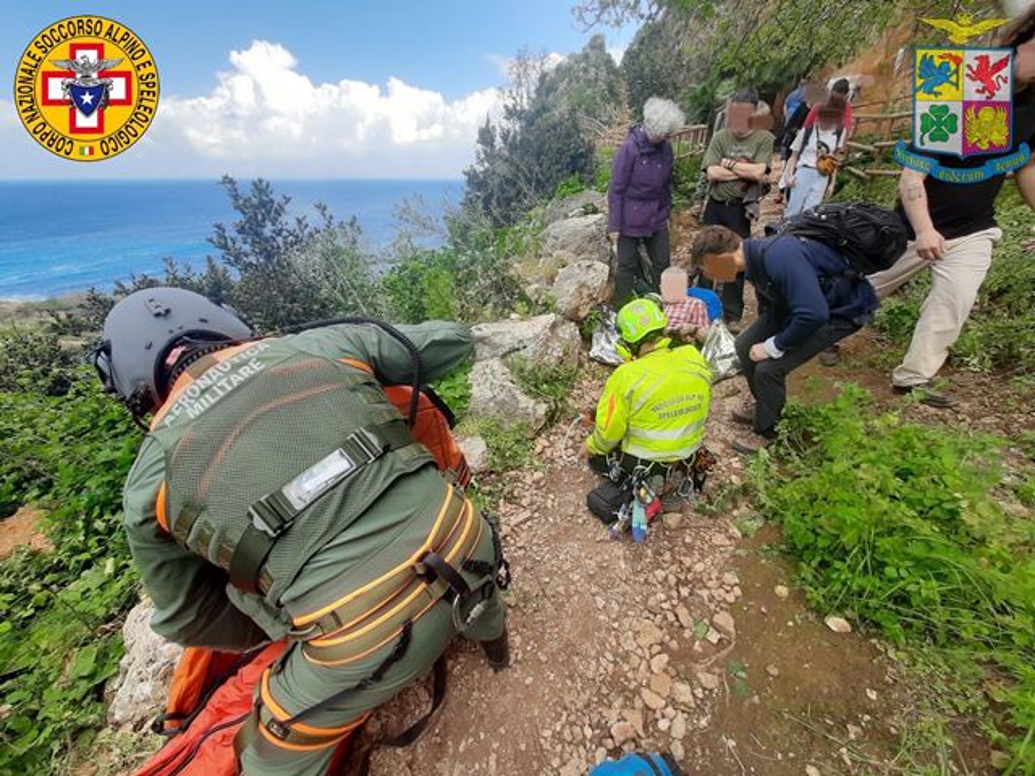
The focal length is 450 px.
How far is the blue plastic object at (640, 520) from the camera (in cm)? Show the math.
Opposite edges: (637, 497), (637, 542)
Physical size ≈ 26.9 cm
Size in pixels = 542 − 497 = 45 px
Distance from the camera = focal length × physical size / size in pixels = 450 × 26.9 / 45 = 269.0 cm
